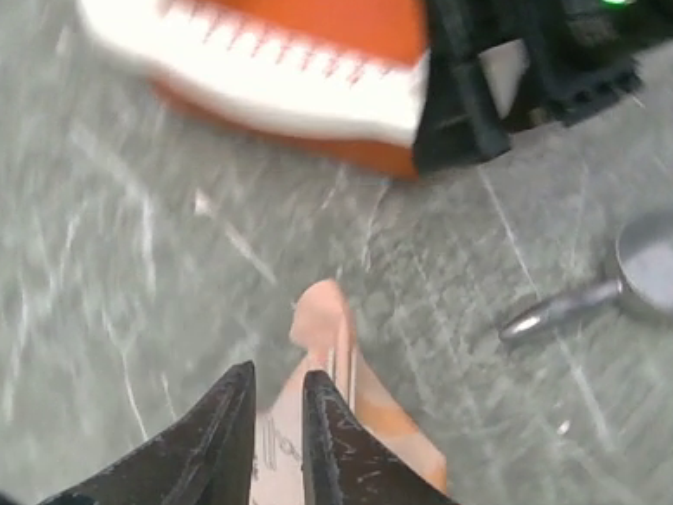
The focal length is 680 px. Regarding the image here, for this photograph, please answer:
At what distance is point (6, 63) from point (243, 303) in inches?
11.37

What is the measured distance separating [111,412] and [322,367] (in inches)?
7.14

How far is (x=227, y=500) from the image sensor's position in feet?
0.329

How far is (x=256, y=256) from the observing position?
48.3 cm

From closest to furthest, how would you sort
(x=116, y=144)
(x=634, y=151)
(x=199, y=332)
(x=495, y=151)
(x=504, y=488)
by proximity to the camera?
(x=495, y=151)
(x=504, y=488)
(x=199, y=332)
(x=116, y=144)
(x=634, y=151)

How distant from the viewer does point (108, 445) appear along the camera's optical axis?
1.355ft

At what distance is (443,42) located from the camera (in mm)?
340

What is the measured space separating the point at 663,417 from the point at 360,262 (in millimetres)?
229

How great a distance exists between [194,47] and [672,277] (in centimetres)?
35.0

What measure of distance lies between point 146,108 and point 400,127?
23.5cm

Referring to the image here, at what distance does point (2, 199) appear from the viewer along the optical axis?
1.599 feet

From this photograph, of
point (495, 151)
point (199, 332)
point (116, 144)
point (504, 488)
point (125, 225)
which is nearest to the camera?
point (495, 151)

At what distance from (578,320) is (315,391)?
40.0 cm

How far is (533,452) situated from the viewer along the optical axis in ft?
1.423

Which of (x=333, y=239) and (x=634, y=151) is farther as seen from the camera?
(x=634, y=151)

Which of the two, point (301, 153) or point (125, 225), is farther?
point (301, 153)

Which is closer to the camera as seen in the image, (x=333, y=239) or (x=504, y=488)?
(x=504, y=488)

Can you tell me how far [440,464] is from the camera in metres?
0.333

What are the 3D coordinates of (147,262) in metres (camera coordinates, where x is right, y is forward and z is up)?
(-0.133, 0.473, -0.007)

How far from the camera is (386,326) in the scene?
0.466 meters

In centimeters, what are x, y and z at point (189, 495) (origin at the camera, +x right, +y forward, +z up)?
(-1.7, 7.6, -2.8)

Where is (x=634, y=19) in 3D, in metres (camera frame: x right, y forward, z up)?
(0.129, 0.306, 0.101)

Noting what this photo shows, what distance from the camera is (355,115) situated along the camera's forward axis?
0.400 metres
